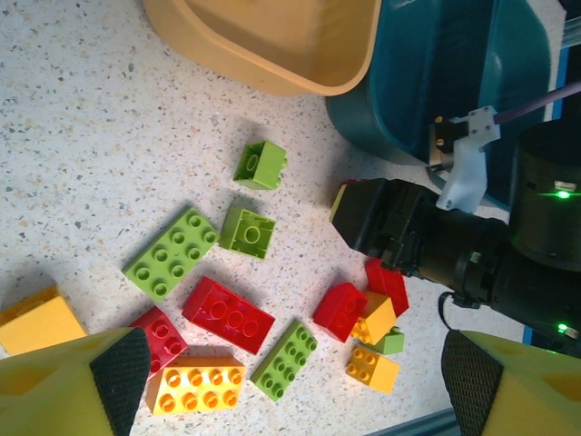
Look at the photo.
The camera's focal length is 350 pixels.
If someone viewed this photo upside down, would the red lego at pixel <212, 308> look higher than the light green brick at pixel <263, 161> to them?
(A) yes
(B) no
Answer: A
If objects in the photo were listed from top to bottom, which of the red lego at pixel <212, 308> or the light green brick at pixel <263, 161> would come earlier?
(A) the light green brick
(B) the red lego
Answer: A
